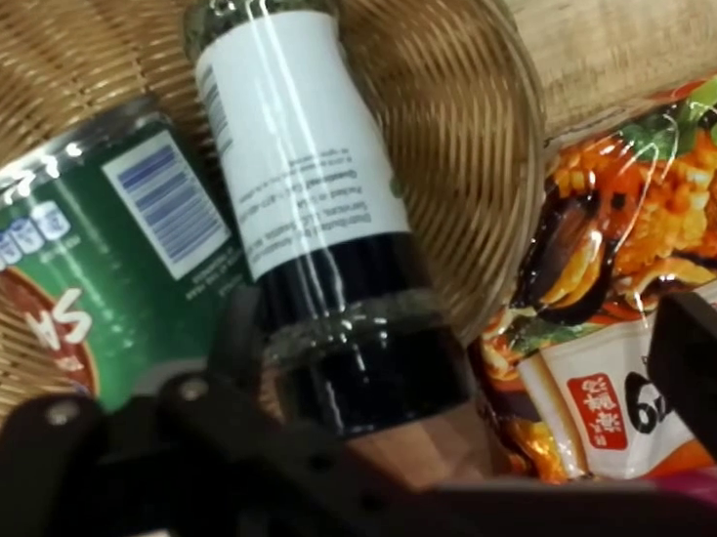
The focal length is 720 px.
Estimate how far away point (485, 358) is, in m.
0.23
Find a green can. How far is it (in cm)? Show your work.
Location: (98, 228)
Opposite edges: (23, 316), (211, 194)
Span in pixels = √((211 − 23)² + (316 − 194)²) = 224 px
Physical span ≈ 5.7 cm
Depth = focal length × physical span / span in pixels = 720 × 5.7 / 224 = 18.3 cm
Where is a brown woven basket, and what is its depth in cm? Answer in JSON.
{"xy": [20, 33], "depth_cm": 20.9}
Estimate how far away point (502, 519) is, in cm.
8.7
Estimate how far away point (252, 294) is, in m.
0.15
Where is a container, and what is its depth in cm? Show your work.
Location: (362, 352)
Opposite edges: (235, 218), (396, 178)
Span in pixels = √((396 − 235)² + (218 − 178)²) = 166 px
Physical span ≈ 4.2 cm
Depth = focal length × physical span / span in pixels = 720 × 4.2 / 166 = 18.2 cm
